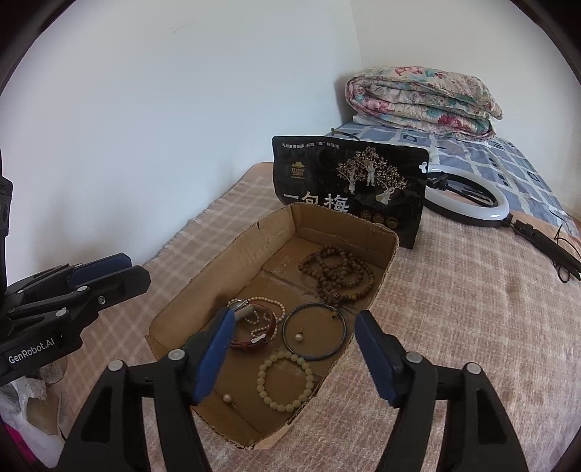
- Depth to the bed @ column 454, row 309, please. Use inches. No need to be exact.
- It's 8 in away.
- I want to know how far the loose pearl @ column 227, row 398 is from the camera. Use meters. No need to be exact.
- Close to 0.18 m.
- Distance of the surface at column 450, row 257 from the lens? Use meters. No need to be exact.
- Close to 0.26 m.
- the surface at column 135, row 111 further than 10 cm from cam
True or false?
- True.
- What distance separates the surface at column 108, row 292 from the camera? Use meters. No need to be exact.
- 0.10 m, roughly.
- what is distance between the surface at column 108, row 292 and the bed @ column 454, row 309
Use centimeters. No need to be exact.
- 32 cm or so.
